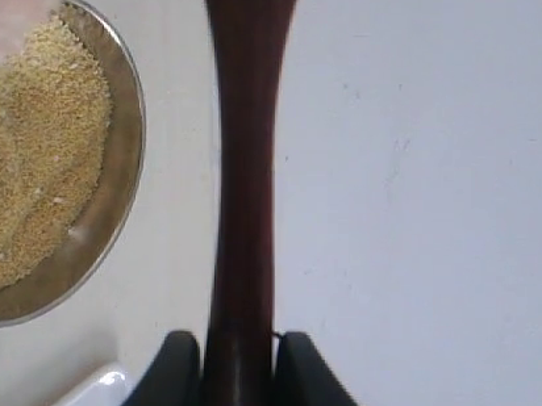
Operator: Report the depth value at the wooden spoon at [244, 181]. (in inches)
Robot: 3.9 inches.
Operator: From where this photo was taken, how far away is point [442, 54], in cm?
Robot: 40.9 centimeters.
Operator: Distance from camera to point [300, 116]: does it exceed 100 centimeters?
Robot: No.
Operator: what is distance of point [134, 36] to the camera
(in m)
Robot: 0.400 meters.
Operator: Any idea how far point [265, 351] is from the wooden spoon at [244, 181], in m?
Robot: 0.028 meters.
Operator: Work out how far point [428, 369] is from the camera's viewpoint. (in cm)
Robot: 51.3 centimeters.
